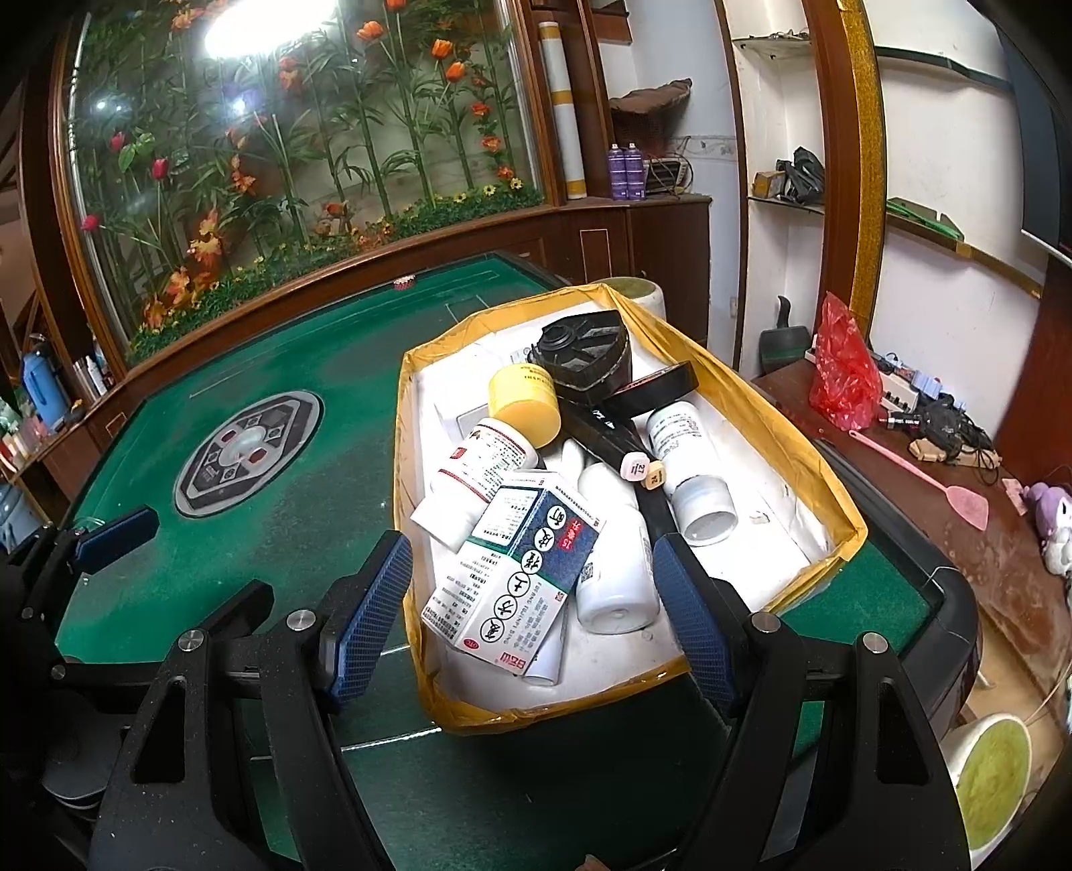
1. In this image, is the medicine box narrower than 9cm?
yes
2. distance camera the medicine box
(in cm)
14.4
